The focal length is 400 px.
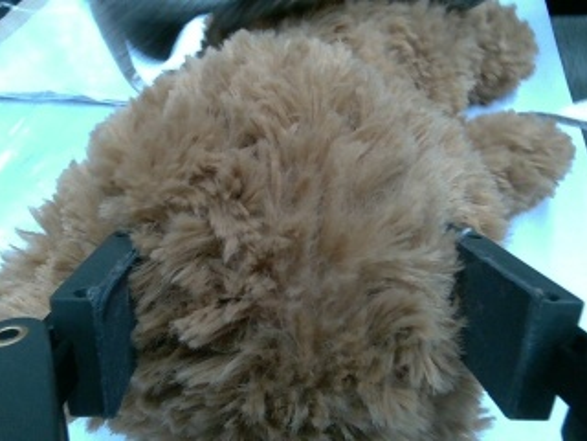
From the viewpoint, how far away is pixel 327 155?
0.08 meters

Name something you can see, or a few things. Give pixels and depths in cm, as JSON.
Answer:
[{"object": "fur", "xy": [290, 256], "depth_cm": 7.6}]

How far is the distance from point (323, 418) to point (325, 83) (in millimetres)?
70

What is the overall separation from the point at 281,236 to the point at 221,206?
1.3cm

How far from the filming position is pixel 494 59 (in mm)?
251

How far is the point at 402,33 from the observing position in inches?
7.43

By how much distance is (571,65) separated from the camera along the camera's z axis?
127.8cm

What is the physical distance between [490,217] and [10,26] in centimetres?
51.1

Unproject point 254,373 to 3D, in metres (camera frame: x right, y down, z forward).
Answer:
(-0.008, 0.029, 0.074)

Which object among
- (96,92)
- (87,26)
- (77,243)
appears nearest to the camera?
(77,243)

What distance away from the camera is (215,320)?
0.241ft

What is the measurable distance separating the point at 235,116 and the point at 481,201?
2.61 inches

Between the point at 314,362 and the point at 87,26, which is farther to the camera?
the point at 87,26

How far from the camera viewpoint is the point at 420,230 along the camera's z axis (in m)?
0.09

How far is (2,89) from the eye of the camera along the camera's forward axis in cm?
32.8

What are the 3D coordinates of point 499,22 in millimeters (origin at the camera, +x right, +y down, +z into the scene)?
(123, -118, 249)

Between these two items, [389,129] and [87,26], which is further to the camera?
[87,26]

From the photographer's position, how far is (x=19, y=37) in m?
0.39
